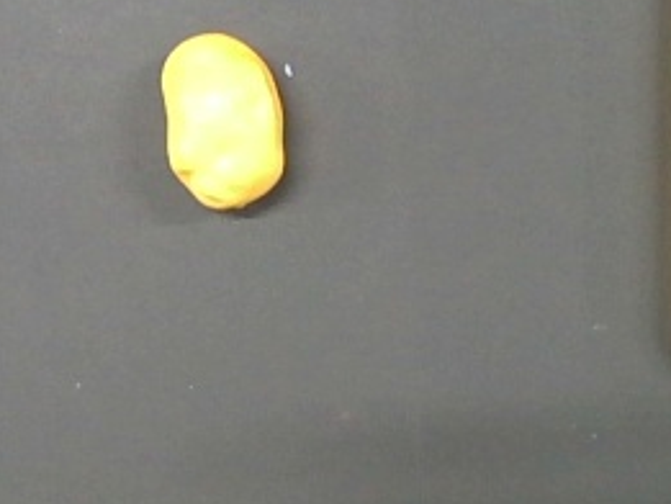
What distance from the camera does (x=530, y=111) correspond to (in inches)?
22.84

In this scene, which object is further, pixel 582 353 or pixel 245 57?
pixel 582 353

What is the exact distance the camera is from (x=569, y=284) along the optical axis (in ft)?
1.941

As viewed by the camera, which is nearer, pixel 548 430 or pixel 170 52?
pixel 170 52

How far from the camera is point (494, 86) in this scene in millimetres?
577

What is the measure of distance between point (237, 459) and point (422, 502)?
0.114 m

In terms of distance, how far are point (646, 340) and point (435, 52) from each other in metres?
0.207

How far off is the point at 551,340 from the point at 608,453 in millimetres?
77

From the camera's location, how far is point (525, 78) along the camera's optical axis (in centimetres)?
57.8

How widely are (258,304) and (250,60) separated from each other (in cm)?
14.1

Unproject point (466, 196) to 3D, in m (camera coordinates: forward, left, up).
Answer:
(0.583, -0.074, 0.031)

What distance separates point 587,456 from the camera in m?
0.603

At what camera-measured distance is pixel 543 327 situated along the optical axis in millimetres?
594

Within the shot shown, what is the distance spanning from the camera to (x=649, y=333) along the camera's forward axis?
1.961 ft

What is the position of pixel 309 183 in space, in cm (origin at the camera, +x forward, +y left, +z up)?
(57.6, 1.6, 3.9)

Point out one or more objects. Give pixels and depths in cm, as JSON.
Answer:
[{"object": "potato", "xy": [227, 122], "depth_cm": 52.1}]

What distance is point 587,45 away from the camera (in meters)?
0.578
